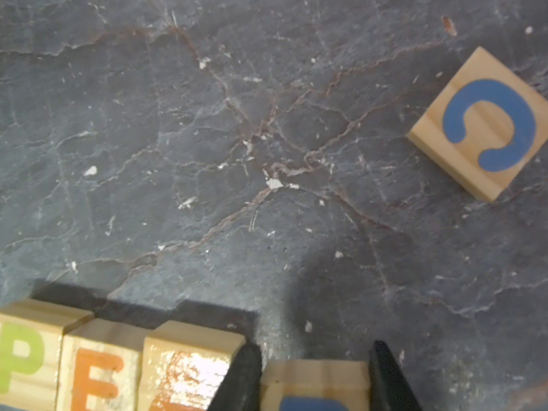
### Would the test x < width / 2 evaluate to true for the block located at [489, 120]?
no

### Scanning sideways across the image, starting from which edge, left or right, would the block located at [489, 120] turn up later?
left

